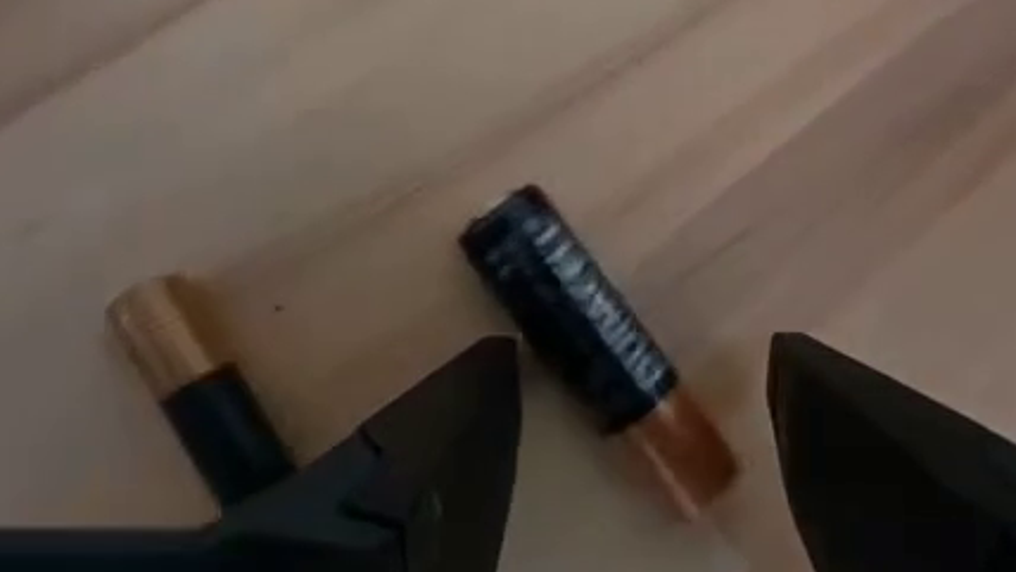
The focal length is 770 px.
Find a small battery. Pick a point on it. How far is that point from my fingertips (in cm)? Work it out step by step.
Where the fingertips would meet: at (637, 370), depth: about 11.0 cm
Small battery: at (551, 288), depth: about 10.1 cm
Ahead = object depth - fingertip depth = 10.1 - 11.0 = -0.9 cm
Right of the fingertips: about -1.2 cm
Down from the fingertips: about -1.2 cm
Straight-line distance = sqrt(ahead^2 + right^2 + down^2) = sqrt((-0.9)^2 + (-1.2)^2 + (-1.2)^2) = 1.9 cm
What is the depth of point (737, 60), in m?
0.122
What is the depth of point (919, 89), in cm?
12.8
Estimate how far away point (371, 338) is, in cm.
10.6
